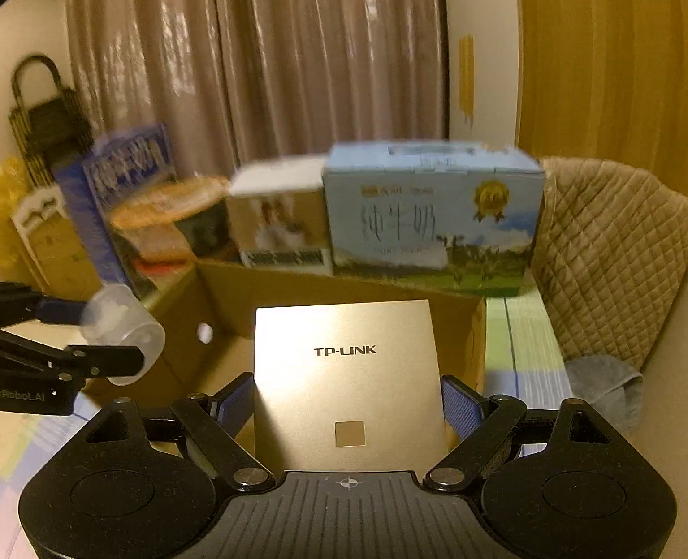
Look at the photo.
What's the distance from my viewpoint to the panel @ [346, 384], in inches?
Approx. 5.1 inches.
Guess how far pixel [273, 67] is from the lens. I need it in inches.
Approx. 44.1 inches.
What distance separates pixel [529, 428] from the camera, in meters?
Approx. 0.076 meters.
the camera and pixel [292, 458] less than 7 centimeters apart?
Nope.
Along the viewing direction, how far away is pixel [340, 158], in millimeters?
Approx. 402 millimeters.
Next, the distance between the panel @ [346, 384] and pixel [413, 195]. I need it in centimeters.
Approx. 29.5 centimeters.
